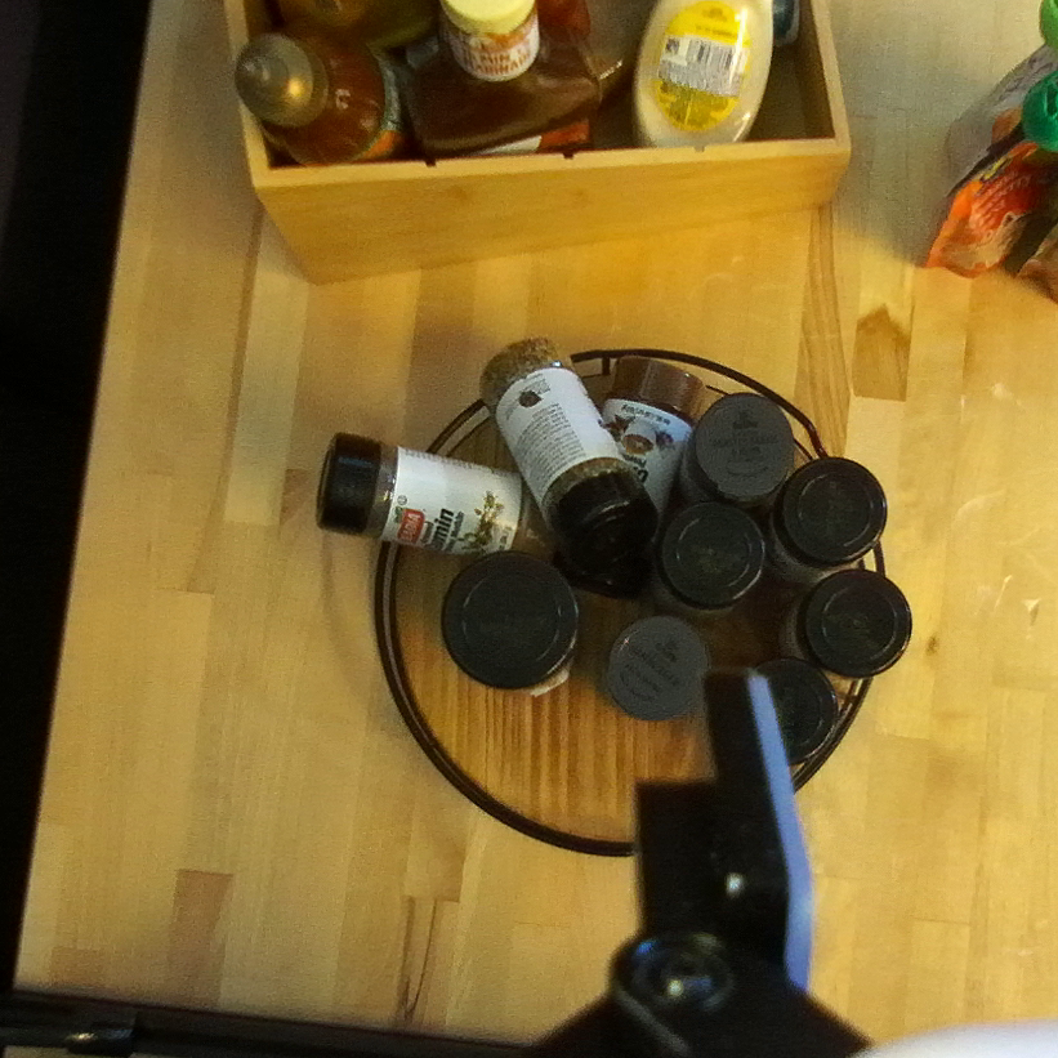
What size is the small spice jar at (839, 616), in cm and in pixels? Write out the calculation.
True span ≈ 4.6 cm
Endpoints: (802, 597), (905, 649)
Span in pixels = √((905 - 802)² + (649 - 597)²) = 115 px
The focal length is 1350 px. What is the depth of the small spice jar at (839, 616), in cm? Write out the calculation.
Depth = focal length × true span / span in pixels = 1350 × 4.6 / 115 = 54.0 cm
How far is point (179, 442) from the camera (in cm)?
69.0
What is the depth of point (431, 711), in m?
0.67
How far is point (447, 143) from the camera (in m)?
0.59
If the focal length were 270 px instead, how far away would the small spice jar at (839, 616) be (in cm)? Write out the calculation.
Depth = focal length × true span / span in pixels = 270 × 4.6 / 115 = 10.8 cm
